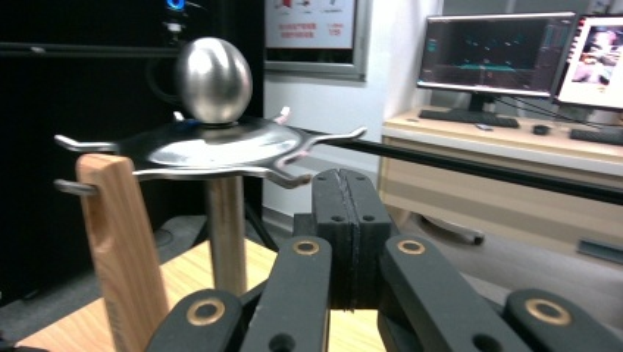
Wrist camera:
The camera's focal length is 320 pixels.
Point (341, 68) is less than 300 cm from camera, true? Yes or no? Yes
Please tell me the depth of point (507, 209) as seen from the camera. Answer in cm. Approximately 127.9 cm.
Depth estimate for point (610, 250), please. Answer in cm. Roughly 112.2 cm from the viewpoint.
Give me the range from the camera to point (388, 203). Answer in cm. About 158.9 cm from the camera.
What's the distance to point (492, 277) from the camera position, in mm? Depth: 1548 mm.
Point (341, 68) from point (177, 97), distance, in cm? Best guess: 78.8 cm.
